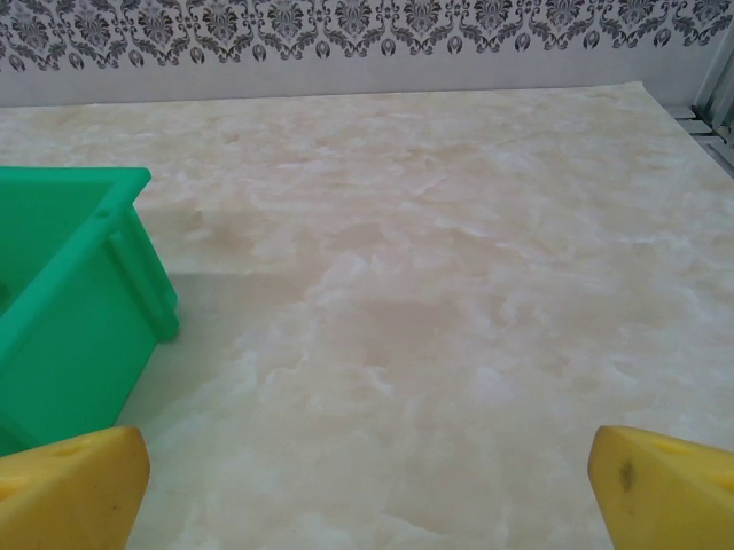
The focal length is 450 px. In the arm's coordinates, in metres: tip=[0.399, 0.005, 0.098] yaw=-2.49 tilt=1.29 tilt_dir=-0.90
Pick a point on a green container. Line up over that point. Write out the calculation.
Green container: pixel (87, 297)
Where the gripper would land: below the image
Gap right in the image ≈ -0.108 m
Gap up in the image ≈ 0.076 m
Image right, in the arm's axes = (cos(yaw), sin(yaw)) = (cos(-2.49), sin(-2.49)) = (-0.795, -0.606)
Image up, in the arm's axes = (-sin(yaw), cos(yaw)) = (0.606, -0.795)
Move = gap right · image right + gap up · image up = -0.108 · (-0.795, -0.606) + 0.076 · (0.606, -0.795) = (0.132, 0.005) m
Goal = tip + move = (0.399, 0.005) + (0.132, 0.005) = (0.531, 0.010) m
Length of the move = √(0.132² + 0.005²) = 0.132 m
Lined up before the move (within 0.02 m)? 0.132 ≥ 0.02, so no
